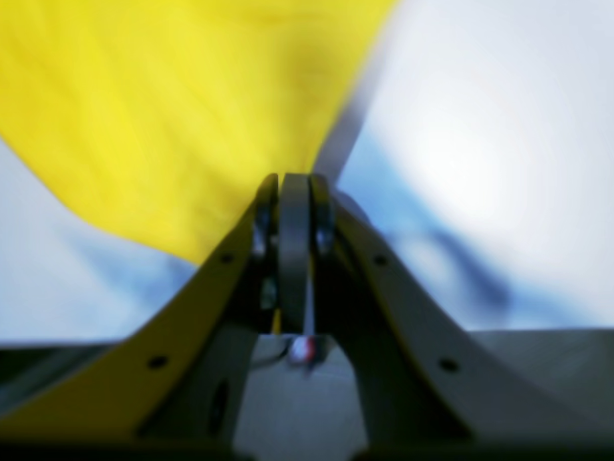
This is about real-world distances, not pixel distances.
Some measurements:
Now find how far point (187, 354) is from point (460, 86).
roughly 11.4 cm
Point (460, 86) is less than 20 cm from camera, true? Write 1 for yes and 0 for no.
1
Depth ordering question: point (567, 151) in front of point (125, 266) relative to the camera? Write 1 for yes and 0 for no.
1
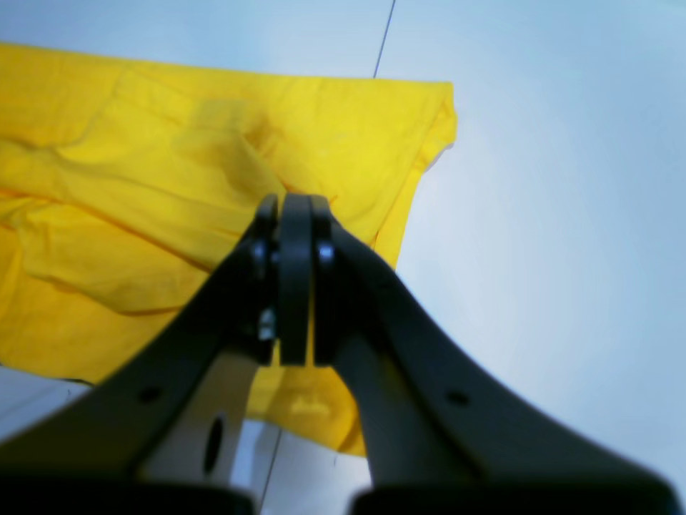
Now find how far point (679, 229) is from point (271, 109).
roughly 26.7 cm
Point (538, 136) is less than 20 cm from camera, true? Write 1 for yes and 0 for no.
0
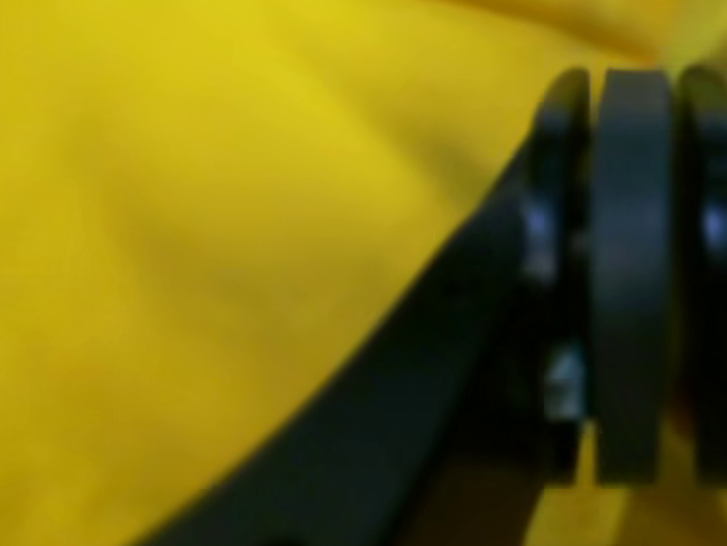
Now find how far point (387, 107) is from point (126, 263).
roughly 5.6 cm
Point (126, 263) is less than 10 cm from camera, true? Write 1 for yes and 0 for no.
0
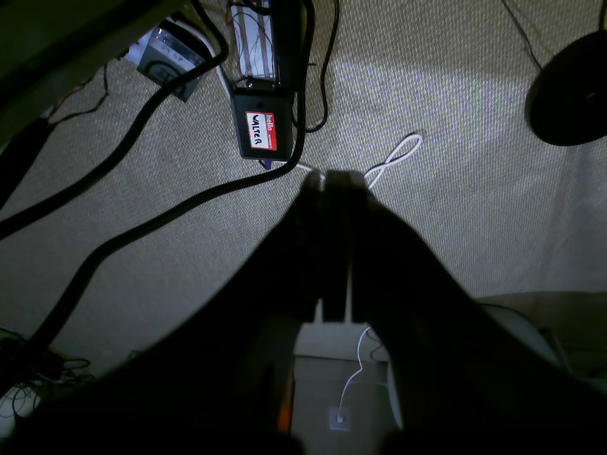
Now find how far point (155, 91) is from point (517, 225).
roughly 86.3 cm
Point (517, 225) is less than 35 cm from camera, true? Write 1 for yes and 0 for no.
0
